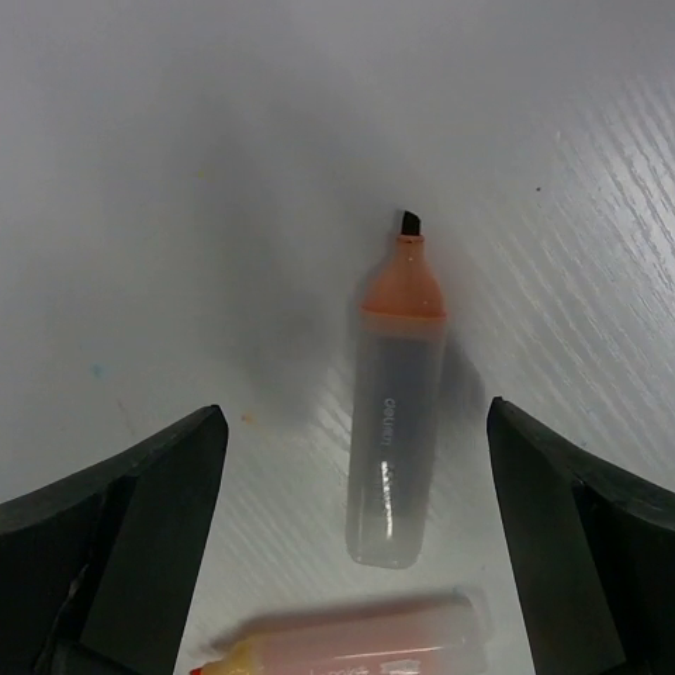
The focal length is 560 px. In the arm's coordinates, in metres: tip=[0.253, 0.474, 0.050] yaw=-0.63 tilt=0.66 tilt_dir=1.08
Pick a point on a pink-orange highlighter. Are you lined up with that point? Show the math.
Pink-orange highlighter: at (433, 639)
Where the gripper would land if lowered straight down: (358, 408)
Gap right in the image ~ 0.022 m
Gap up in the image ~ -0.081 m
Image right, in the arm's axes = (cos(yaw), sin(yaw)) = (cos(-0.63), sin(-0.63)) = (0.808, -0.589)
Image up, in the arm's axes = (-sin(yaw), cos(yaw)) = (0.589, 0.808)
Move = gap right * image right + gap up * image up = 0.022 * (0.808, -0.589) + (-0.081) * (0.589, 0.808) = (-0.030, -0.078) m
Goal = tip + move = (0.253, 0.474) + (-0.030, -0.078) = (0.223, 0.396) m
Distance to move = sqrt((-0.030)**2 + (-0.078)**2) = 0.084 m
Lined up (within 0.02 m)? 0.084 >= 0.02, so no
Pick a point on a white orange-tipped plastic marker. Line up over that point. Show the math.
White orange-tipped plastic marker: at (402, 310)
Where the gripper would land if lowered straight down: (358, 408)
Gap right in the image ~ 0.013 m
Gap up in the image ~ 0.028 m
Image right, in the arm's axes = (cos(yaw), sin(yaw)) = (cos(-0.63), sin(-0.63)) = (0.808, -0.589)
Image up, in the arm's axes = (-sin(yaw), cos(yaw)) = (0.589, 0.808)
Move = gap right * image right + gap up * image up = 0.013 * (0.808, -0.589) + 0.028 * (0.589, 0.808) = (0.027, 0.015) m
Goal = tip + move = (0.253, 0.474) + (0.027, 0.015) = (0.280, 0.489) m
Distance to move = sqrt(0.027**2 + 0.015**2) = 0.031 m
Lined up before the move (within 0.02 m)? 0.031 >= 0.02, so no
